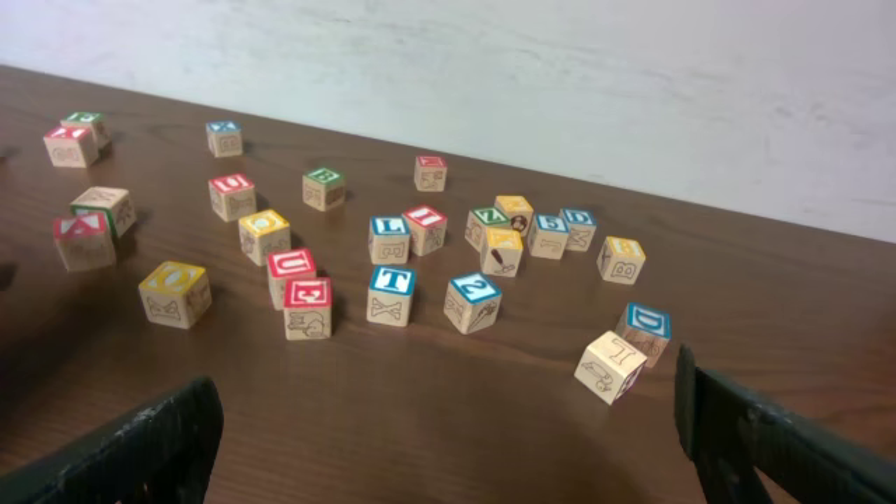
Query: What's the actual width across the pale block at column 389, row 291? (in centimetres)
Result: approx. 3.0 centimetres
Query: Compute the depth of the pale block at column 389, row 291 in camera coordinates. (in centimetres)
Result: approx. 31.0 centimetres
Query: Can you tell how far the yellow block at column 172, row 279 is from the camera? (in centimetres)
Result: approx. 29.1 centimetres
